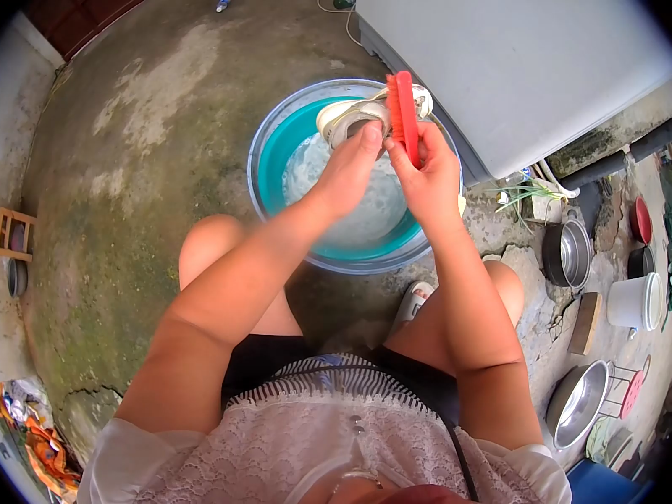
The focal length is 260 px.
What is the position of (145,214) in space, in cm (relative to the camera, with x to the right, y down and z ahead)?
(-73.6, -14.5, 79.2)

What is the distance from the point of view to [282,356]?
2.473 ft

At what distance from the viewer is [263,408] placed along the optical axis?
0.698 ft

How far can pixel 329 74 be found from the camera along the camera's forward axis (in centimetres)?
88.9

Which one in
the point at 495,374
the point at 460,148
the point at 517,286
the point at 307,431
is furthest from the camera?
the point at 460,148

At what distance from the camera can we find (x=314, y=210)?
0.921 feet

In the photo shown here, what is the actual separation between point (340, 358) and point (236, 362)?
18.42 inches

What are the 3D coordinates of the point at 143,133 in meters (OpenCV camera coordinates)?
(-0.861, -0.532, 0.826)

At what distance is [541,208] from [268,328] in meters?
1.066

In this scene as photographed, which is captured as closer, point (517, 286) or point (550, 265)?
point (517, 286)

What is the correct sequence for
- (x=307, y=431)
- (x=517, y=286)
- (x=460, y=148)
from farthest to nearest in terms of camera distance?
(x=460, y=148), (x=517, y=286), (x=307, y=431)

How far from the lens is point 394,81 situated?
7.98 inches

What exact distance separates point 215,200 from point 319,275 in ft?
1.424

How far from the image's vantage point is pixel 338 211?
0.909ft

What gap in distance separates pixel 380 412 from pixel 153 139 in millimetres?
1214

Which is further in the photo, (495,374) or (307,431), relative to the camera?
(495,374)

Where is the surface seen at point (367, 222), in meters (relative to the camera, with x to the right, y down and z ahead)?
(0.064, -0.060, 0.529)

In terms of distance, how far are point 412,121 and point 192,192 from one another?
81.2 cm

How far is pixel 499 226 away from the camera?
0.850m

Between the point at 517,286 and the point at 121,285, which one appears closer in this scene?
the point at 517,286

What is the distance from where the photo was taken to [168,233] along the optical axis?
78.9 cm

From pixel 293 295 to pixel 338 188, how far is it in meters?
0.614

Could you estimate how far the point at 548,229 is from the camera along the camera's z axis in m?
0.897
